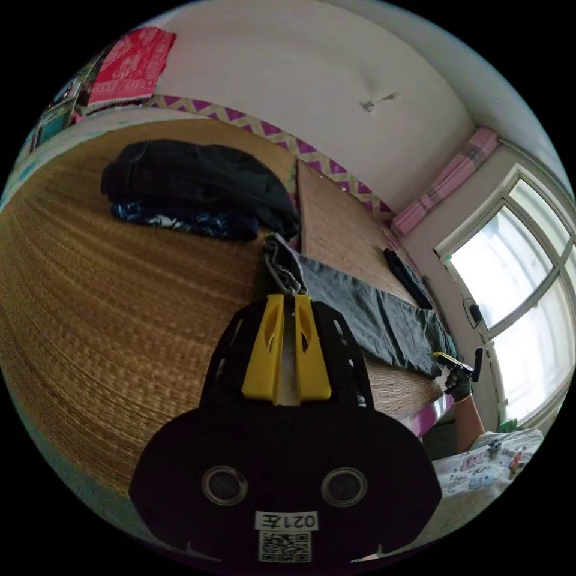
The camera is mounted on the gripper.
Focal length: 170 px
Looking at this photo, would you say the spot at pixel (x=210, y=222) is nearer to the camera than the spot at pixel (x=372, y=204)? Yes
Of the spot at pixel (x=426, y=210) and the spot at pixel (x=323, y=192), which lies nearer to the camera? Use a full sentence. Depth-wise, of the spot at pixel (x=426, y=210) and the spot at pixel (x=323, y=192), the nearer is the spot at pixel (x=323, y=192).
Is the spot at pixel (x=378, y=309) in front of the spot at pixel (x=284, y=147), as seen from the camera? Yes
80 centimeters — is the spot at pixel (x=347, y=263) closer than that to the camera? Yes
